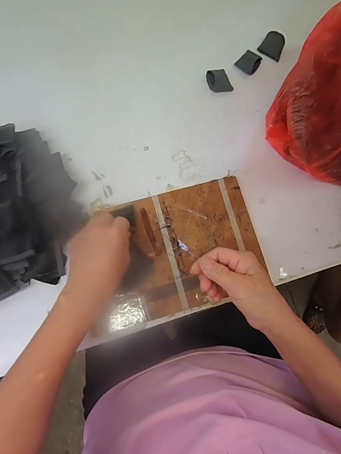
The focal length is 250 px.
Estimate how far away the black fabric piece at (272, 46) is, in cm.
43.7
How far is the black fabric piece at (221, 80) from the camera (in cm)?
42.3
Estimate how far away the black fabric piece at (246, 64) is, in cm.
43.5
